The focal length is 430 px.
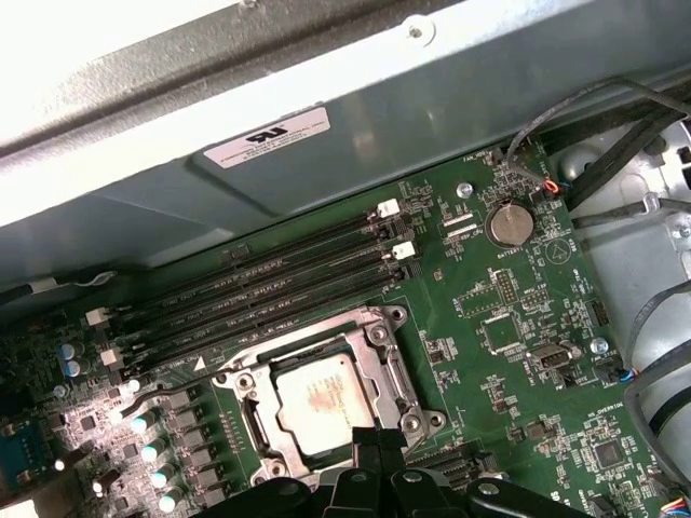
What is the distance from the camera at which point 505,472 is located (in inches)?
8.25

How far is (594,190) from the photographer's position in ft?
0.711

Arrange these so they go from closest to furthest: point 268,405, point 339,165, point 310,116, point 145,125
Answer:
point 145,125 < point 310,116 < point 339,165 < point 268,405

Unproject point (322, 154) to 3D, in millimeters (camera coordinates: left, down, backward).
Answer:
(7, -35, -134)

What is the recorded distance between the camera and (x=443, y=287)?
211 mm

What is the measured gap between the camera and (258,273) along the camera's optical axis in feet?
0.700

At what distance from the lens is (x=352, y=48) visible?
64mm

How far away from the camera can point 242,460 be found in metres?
0.215

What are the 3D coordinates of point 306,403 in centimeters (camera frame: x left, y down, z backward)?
(1.9, 6.7, -20.6)

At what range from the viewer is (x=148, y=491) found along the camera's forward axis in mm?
217

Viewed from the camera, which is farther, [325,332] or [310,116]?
[325,332]

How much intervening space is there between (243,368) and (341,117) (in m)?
0.143

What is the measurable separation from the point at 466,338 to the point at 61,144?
18.6 centimetres

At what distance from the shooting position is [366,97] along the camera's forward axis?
0.337 feet

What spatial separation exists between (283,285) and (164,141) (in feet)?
0.488

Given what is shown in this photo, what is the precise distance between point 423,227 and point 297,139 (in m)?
0.112

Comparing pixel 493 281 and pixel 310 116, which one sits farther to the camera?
pixel 493 281

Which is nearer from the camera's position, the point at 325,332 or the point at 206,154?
the point at 206,154

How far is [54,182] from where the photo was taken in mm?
67

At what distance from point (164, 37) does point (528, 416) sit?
21.6 cm

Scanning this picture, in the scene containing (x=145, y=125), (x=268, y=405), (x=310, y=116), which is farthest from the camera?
(x=268, y=405)

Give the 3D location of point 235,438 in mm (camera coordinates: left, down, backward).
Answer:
(55, 88, -215)

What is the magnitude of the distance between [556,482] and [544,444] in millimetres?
20
